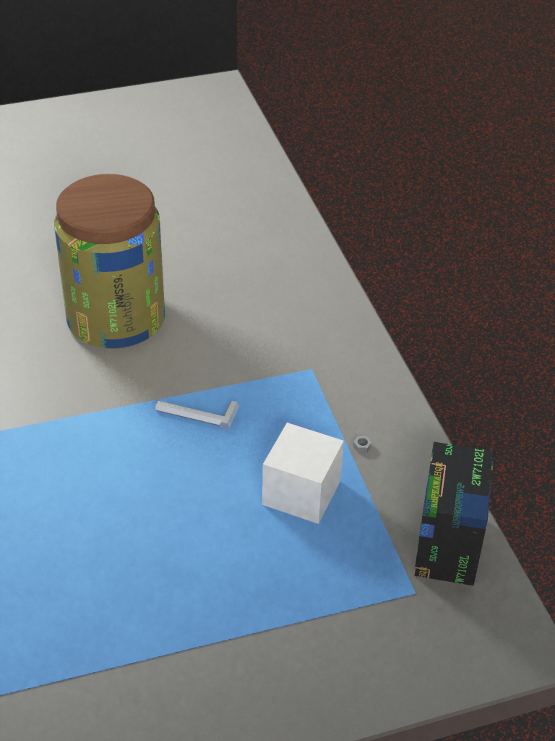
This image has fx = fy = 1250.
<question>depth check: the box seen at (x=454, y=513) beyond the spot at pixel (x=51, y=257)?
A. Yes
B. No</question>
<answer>B</answer>
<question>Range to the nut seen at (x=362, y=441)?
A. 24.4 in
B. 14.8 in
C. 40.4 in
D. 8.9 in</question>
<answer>C</answer>
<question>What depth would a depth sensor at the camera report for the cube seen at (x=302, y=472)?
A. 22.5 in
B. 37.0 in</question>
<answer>B</answer>
